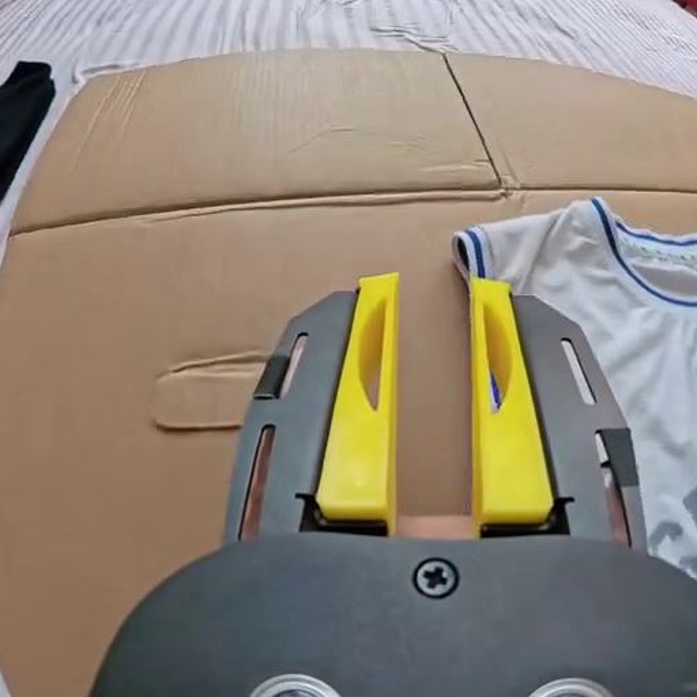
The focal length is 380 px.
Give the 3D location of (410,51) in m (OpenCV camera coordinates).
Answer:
(0.062, -0.356, 0.367)

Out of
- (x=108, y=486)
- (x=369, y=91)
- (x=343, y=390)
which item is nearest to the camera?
(x=343, y=390)

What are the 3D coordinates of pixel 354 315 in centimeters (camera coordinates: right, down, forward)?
(0.2, -0.9, 10.5)

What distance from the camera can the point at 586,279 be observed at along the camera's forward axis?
0.850ft

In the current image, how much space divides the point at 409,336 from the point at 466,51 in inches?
17.93

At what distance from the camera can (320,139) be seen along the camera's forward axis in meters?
0.308

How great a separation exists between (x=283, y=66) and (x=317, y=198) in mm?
204

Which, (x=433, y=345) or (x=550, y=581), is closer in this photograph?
(x=550, y=581)

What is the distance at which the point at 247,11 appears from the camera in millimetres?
430

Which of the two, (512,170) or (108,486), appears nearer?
(108,486)

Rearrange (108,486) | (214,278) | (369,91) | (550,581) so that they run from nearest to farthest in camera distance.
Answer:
(550,581)
(108,486)
(214,278)
(369,91)

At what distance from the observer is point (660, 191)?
0.307m

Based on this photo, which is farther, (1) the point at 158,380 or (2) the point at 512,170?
(2) the point at 512,170

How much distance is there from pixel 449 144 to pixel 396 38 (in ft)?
0.858

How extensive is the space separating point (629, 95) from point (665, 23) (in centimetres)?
77.4

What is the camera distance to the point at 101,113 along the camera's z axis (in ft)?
1.060

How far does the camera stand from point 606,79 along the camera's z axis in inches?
14.77

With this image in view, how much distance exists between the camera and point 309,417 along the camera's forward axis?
0.083 metres

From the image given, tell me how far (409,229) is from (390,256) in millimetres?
30

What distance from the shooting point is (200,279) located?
26.1 centimetres

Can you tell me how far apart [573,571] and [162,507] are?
228 millimetres

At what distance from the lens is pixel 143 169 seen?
11.62 inches

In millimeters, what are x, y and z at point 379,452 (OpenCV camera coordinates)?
(6, 21, 75)
